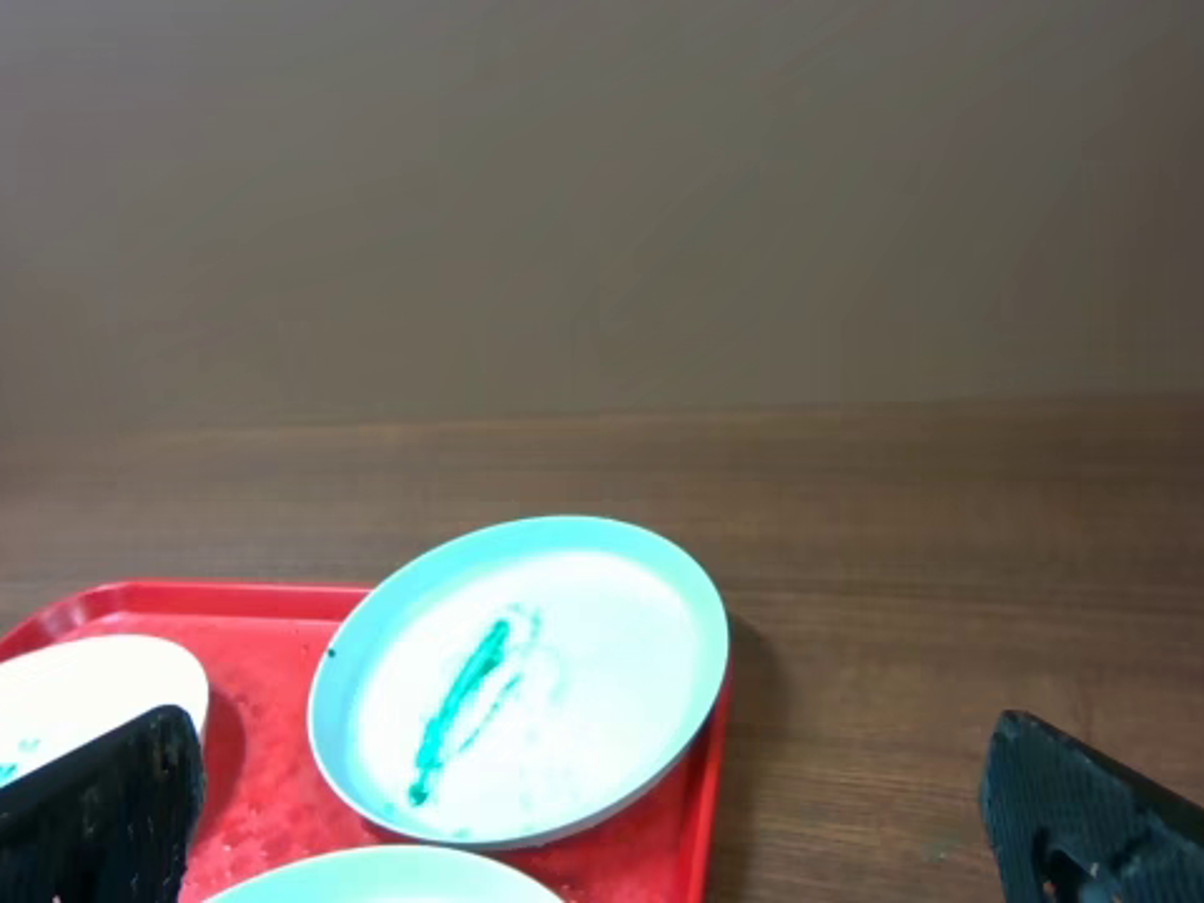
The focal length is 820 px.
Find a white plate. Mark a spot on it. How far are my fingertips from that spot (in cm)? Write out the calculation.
Where the fingertips would meet: at (590, 747), depth ≈ 9.5 cm
White plate: at (517, 675), depth ≈ 36.4 cm
Forward = object depth - fingertip depth = 36.4 - 9.5 = 26.9 cm
Right of the fingertips ≈ -3.3 cm
Down from the fingertips ≈ 6.7 cm
Straight-line distance = sqrt(forward^2 + right^2 + down^2) = sqrt(26.9^2 + (-3.3)^2 + 6.7^2) = 27.9 cm
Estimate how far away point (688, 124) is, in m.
0.54
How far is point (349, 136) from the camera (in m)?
0.60
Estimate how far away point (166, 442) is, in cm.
74.9
